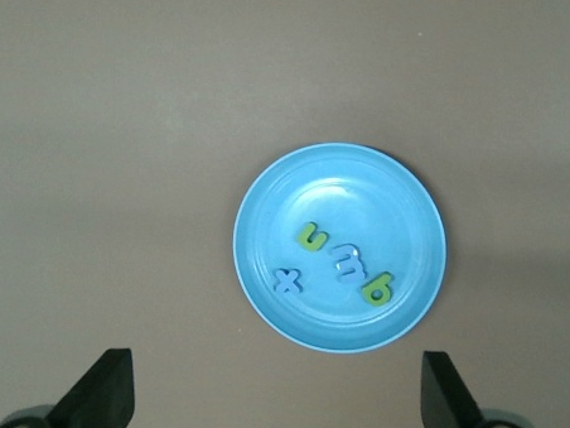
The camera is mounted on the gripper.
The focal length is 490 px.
Input: Give me the depth of the point at (x=92, y=287). In centimetres, please. Digits only.
Output: 55.0
Input: Locate the blue plate and estimate the distance from the camera (centimetres).
Output: (x=406, y=214), 45.2 cm
Input: Camera distance of the point at (x=284, y=76), in centimetres? Digits only.
Output: 46.8
